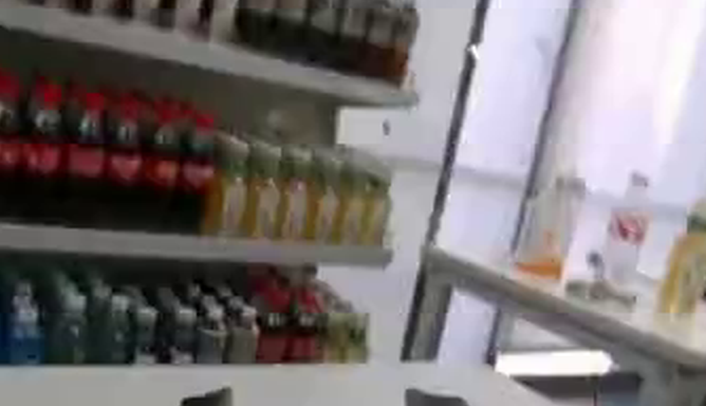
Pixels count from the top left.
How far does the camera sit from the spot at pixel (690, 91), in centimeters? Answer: It's roughly 312.0 centimeters from the lens.
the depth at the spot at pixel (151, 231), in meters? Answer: Roughly 1.252 meters from the viewpoint.
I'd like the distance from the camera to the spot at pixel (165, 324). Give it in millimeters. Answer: I'd say 1325 millimeters.
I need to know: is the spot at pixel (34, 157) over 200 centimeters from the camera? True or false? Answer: False
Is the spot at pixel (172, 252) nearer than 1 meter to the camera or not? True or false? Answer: False
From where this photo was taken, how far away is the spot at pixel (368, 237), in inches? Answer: 61.4 inches or so.
